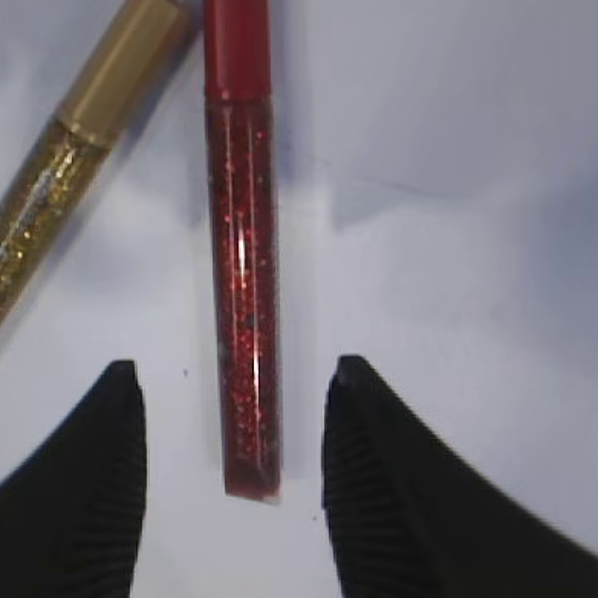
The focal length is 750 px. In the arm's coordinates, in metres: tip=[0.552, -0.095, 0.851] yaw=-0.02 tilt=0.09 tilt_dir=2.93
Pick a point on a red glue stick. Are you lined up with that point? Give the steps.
Red glue stick: at (243, 237)
Where the gripper would land: (245, 259)
Gap right in the picture: about -0.001 m
Gap up in the picture: about 0.005 m
Picture right, in the arm's axes = (cos(yaw), sin(yaw)) = (cos(-0.02), sin(-0.02)) = (1.000, -0.020)
Picture up, in the arm's axes = (-sin(yaw), cos(yaw)) = (0.020, 1.000)
Move = gap right * picture right + gap up * picture up = -0.001 * (1.000, -0.020) + 0.005 * (0.020, 1.000) = (-0.001, 0.005) m
Target = tip + move = (0.552, -0.095) + (-0.001, 0.005) = (0.551, -0.090) m
Length of the move = sqrt((-0.001)^2 + 0.005^2) = 0.005 m
Lined up (within 0.02 m)? 0.005 < 0.02, so yes
